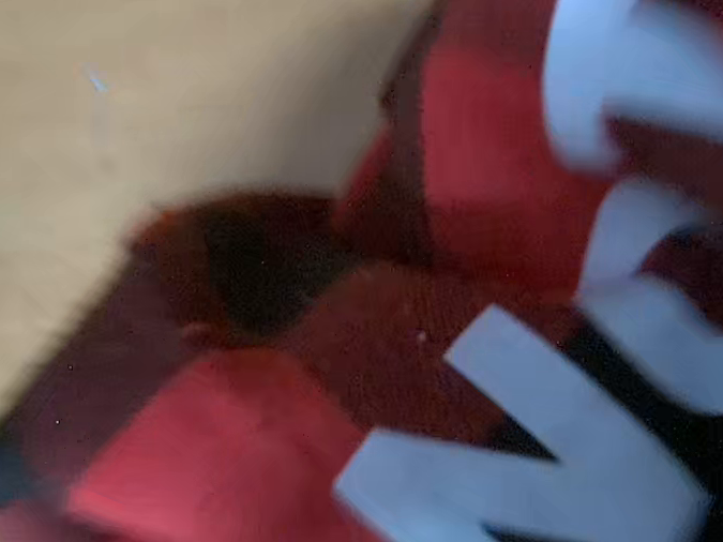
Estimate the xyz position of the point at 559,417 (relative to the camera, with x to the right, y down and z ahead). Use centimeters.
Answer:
(2.8, 1.9, 9.6)

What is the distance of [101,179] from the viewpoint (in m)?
0.20

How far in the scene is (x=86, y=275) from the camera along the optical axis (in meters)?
0.20

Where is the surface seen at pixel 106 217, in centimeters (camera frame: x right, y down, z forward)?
(-6.6, -1.2, 19.6)

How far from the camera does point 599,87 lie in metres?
0.11

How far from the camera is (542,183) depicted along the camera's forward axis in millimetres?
113

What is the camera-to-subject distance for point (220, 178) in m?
0.19

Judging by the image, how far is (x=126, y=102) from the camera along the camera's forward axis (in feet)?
0.64

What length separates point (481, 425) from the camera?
97 mm

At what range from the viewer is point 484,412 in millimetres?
98

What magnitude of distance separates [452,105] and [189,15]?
0.10 metres

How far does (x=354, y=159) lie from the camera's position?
0.18 metres

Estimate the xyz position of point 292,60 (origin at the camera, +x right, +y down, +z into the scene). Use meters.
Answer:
(-0.016, -0.046, 0.183)

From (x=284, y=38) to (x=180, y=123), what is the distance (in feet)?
0.11
